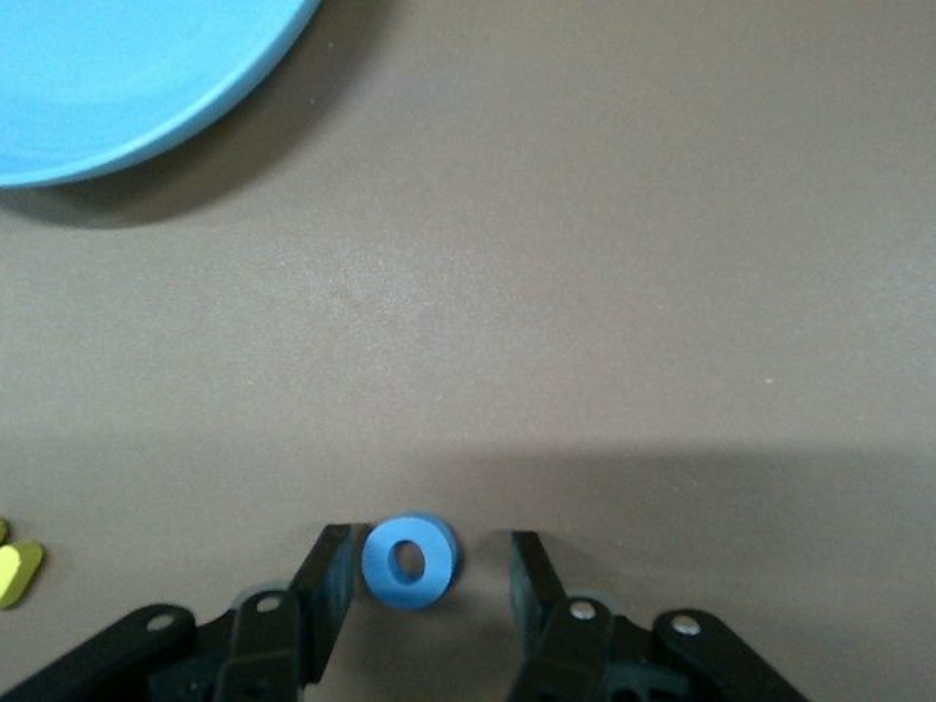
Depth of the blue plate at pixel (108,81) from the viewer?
178 mm
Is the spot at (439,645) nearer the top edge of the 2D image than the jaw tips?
No
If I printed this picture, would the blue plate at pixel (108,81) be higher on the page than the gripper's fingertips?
Yes
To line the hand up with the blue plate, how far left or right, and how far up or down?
Left: 104 mm, then up: 144 mm
